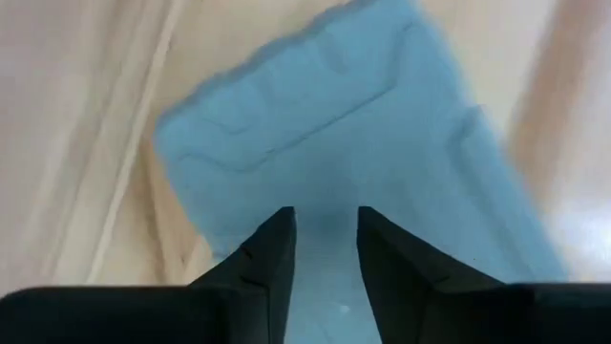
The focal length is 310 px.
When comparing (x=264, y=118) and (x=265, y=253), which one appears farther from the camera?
(x=264, y=118)

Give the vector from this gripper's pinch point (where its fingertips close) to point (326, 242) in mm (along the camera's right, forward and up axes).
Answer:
(1, 50, -17)

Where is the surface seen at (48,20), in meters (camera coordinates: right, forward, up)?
(-0.138, 0.166, 0.082)

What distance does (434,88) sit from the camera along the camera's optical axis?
15.7cm

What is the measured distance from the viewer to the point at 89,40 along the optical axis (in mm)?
167

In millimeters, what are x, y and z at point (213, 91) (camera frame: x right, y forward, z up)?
(-46, 157, 41)

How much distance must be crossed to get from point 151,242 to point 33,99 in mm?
101

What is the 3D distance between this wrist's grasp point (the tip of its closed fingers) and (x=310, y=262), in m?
0.058

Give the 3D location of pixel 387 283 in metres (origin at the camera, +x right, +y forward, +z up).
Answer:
(0.021, 0.078, -0.028)

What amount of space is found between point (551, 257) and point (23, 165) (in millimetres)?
291

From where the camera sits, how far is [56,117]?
6.64 inches

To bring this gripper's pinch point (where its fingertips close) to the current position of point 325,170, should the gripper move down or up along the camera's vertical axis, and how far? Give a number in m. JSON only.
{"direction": "up", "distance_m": 0.020}

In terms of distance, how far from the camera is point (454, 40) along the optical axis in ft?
0.532

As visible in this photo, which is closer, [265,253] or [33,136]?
[265,253]

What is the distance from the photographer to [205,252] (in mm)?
171

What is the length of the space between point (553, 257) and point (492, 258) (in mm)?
34

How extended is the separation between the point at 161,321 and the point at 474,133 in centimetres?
16.5

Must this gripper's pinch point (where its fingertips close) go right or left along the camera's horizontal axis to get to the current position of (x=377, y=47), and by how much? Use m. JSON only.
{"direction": "right", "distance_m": 0.026}

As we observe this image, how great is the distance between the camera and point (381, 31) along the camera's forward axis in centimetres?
15.4

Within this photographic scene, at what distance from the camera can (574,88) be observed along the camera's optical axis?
16.2cm

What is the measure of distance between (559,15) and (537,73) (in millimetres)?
31

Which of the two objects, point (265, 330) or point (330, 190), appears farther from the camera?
point (330, 190)

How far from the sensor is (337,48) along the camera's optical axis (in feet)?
0.508

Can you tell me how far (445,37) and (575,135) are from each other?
0.086 metres

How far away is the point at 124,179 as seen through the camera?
17.0 centimetres
